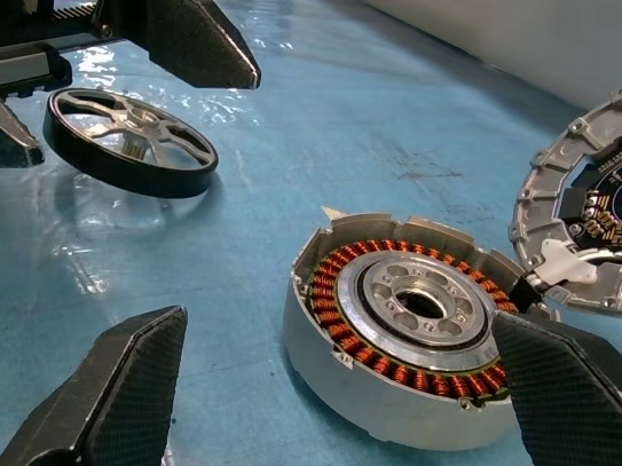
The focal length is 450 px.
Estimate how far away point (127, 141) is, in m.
0.213
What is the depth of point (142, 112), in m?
0.233
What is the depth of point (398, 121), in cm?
38.0
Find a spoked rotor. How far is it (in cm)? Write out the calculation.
Position in the image: (133, 139)
Edges: (45, 114), (213, 173)
Apparent size = √((213 - 45)² + (173 - 114)²) = 178 px
True size ≈ 7.9 cm
Distance = focal length × true size / apparent size = 450 × 7.9 / 178 = 20.0 cm
